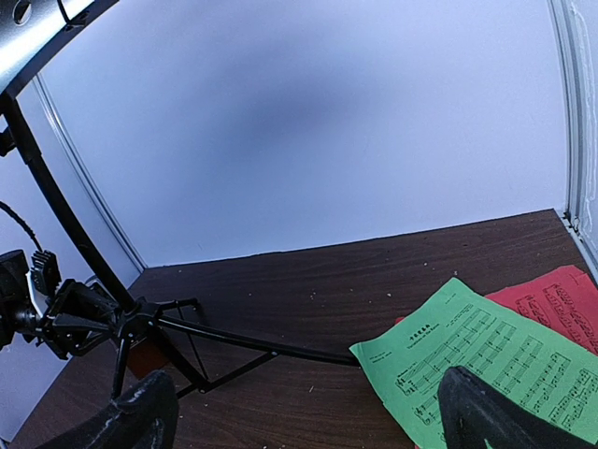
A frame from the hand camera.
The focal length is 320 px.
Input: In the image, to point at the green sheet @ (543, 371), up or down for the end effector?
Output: down
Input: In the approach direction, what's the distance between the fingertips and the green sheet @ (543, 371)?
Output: 4.3 in
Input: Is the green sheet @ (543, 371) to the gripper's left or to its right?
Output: right
